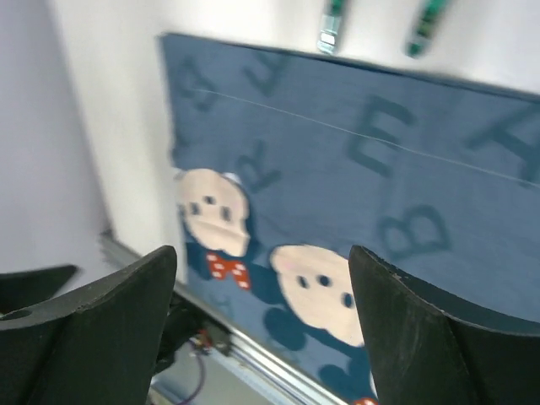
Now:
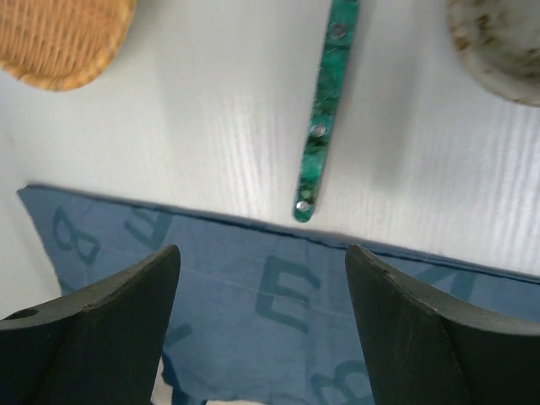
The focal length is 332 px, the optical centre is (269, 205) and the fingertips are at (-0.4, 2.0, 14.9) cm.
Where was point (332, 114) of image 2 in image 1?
out of view
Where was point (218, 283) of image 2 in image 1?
[316, 125]
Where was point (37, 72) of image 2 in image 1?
out of view
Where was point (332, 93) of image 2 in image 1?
out of view
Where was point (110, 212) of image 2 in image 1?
[234, 56]
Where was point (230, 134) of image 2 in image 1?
out of view
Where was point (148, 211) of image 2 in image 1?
[269, 53]
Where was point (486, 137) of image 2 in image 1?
out of view
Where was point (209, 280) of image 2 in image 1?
[309, 123]
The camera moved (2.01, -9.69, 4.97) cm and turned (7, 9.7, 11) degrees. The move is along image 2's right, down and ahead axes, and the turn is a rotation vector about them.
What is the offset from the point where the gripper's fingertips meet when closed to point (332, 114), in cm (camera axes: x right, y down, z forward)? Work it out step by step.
Same point in image 1: out of view, so can't triangulate
Depth by eye ≈ 16.6 cm
Right of the camera = (x - centre x) · depth / focal length = (332 - 269) · 16.6 / 332 = 3.2 cm
Down from the camera = (y - centre y) · depth / focal length = (114 - 205) · 16.6 / 332 = -4.6 cm
Offset = (right, down, depth) - fingertips = (3.2, -4.6, 16.6) - (-0.4, 2.0, 14.9) = (3.6, -6.6, 1.7) cm
Between the fingers? no
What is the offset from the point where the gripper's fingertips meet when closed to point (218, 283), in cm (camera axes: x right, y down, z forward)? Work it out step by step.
Same point in image 1: (316, 125)
Lens distortion: small
With the camera's turn undone = (316, 125) rotated by (-7, -9.7, -11) degrees = (248, 165)
Disparity in y = 165 - 283 = -118 px
Pixels from centre = 165 - 205 = -40 px
Depth = (focal length · move down - pixels from centre · move ahead) / disparity = (332 · (-9.69) - (-40) · 4.97) / (-118) = (-3217.08 - (-198.8)) / (-118) = -3018.28 / (-118) = 25.6 cm
Right of the camera = (x - centre x) · depth / focal length = (218 - 269) · 25.6 / 332 = -3.9 cm
Down from the camera = (y - centre y) · depth / focal length = (283 - 205) · 25.6 / 332 = 6.0 cm
Offset = (right, down, depth) - fingertips = (-3.9, 6.0, 25.6) - (-0.4, 2.0, 14.9) = (-3.5, 4.0, 10.7) cm
Between the fingers? no
